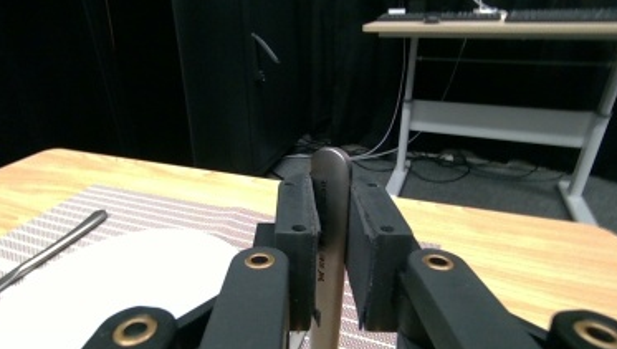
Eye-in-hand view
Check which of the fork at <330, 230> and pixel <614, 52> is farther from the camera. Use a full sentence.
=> Seen from the camera, of the fork at <330, 230> and pixel <614, 52> the further one is pixel <614, 52>.
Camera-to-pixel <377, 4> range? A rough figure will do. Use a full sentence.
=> Pixel <377, 4> lies at roughly 1.7 m from the camera.
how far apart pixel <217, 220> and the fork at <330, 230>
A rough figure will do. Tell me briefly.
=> Straight-line distance, pixel <217, 220> to the fork at <330, 230>: 0.3 m.
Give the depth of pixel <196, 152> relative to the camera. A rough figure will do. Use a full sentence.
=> Relative to the camera, pixel <196, 152> sits at a depth of 1.5 m.
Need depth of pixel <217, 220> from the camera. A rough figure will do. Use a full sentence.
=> Along the camera's viewing axis, pixel <217, 220> is 0.4 m out.
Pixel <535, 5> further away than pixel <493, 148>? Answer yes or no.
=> No.
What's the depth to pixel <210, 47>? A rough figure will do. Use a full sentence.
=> Pixel <210, 47> lies at roughly 1.4 m from the camera.
